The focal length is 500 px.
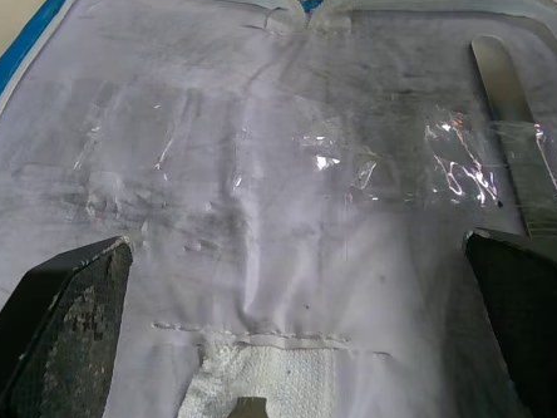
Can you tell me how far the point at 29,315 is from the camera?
63 mm

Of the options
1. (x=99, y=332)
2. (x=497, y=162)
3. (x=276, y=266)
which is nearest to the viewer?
(x=99, y=332)

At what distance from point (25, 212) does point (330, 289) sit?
0.068 m

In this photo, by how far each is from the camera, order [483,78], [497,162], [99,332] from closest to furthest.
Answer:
[99,332]
[497,162]
[483,78]

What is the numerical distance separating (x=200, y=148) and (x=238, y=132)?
0.037 feet

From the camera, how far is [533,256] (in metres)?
0.081

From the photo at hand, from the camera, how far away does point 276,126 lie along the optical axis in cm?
12.9

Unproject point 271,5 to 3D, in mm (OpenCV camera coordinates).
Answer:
(-2, -71, 172)

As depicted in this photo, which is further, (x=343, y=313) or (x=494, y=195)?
(x=494, y=195)

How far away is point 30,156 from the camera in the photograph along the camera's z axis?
0.118m

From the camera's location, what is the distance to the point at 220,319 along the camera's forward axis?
93 mm

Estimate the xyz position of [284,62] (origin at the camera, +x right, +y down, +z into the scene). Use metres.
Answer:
(0.002, -0.044, 0.149)

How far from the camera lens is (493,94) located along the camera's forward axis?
0.462ft

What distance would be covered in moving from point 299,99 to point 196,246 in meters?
0.055

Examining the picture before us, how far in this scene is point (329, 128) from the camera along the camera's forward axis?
129 mm

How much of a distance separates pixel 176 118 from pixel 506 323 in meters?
0.089

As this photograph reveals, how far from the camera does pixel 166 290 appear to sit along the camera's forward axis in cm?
9.7

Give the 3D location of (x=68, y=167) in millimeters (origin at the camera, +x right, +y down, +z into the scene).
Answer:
(-50, -10, 116)

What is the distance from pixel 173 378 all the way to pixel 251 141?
0.061 m

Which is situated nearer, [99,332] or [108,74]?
[99,332]

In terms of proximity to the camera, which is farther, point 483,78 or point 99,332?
point 483,78

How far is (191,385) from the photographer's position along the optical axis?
0.085m

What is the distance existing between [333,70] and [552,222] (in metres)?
0.072
